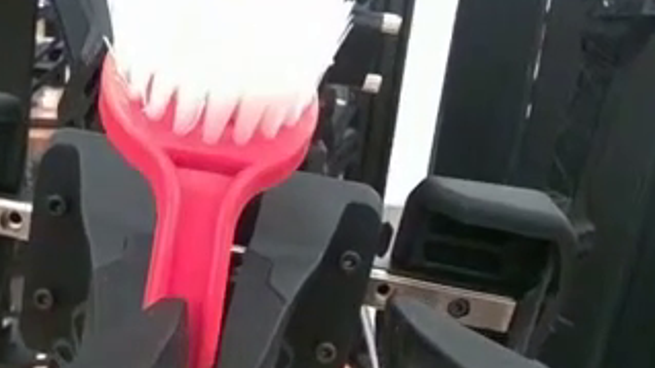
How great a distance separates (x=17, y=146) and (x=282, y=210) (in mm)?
76

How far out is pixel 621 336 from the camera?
93.47 inches

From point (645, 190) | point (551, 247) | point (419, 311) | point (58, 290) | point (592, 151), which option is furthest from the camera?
point (645, 190)

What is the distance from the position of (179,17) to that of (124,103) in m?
0.018

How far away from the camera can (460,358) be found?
8.3cm

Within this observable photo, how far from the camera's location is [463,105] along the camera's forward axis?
2994 mm

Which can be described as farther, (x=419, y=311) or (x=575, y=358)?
(x=575, y=358)

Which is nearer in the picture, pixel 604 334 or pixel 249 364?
pixel 249 364

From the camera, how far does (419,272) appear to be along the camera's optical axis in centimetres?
20.5

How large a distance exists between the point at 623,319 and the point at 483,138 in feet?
2.983

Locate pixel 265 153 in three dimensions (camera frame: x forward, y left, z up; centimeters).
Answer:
(11.8, 1.1, 0.5)

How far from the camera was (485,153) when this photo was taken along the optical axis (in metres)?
2.878

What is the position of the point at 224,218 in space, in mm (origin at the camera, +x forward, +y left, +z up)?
(115, 18, -6)

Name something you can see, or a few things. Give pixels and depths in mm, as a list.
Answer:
- red brush (222,27): 115 mm

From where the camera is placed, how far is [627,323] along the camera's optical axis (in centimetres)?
235.2

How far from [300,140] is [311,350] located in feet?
0.275

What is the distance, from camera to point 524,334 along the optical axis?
201 millimetres

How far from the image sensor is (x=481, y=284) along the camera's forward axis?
7.99 inches
